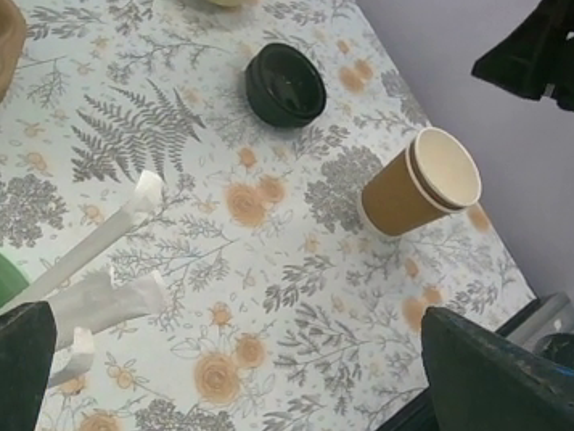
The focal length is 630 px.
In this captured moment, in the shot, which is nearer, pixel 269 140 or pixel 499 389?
pixel 499 389

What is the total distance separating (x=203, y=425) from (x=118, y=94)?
0.30m

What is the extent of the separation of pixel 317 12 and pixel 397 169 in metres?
0.30

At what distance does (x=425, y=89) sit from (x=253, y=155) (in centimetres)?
37.4

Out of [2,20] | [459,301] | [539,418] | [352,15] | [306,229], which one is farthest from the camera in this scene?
[352,15]

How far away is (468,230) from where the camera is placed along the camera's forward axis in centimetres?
79.7

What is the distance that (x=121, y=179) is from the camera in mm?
520

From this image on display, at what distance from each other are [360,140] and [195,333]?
13.73 inches

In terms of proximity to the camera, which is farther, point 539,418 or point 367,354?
point 367,354

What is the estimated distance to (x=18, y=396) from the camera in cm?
12.2

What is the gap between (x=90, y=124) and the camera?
20.72 inches

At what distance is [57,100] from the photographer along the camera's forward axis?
0.52m

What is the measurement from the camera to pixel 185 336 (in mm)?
488

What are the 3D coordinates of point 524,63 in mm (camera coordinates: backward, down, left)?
(-459, -106, -167)

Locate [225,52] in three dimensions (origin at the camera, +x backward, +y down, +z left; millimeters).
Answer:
(-675, -173, 65)

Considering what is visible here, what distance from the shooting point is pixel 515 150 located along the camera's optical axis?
2.766 feet

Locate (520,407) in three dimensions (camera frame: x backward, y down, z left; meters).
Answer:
(-0.098, 0.030, -0.036)

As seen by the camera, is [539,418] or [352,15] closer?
[539,418]

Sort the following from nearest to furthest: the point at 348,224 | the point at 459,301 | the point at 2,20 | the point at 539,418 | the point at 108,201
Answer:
the point at 539,418 → the point at 2,20 → the point at 108,201 → the point at 348,224 → the point at 459,301

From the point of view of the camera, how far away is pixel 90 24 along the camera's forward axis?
0.58m

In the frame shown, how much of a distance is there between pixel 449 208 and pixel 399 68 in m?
0.36

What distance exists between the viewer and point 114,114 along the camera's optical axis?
0.55 meters

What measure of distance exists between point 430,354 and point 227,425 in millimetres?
364
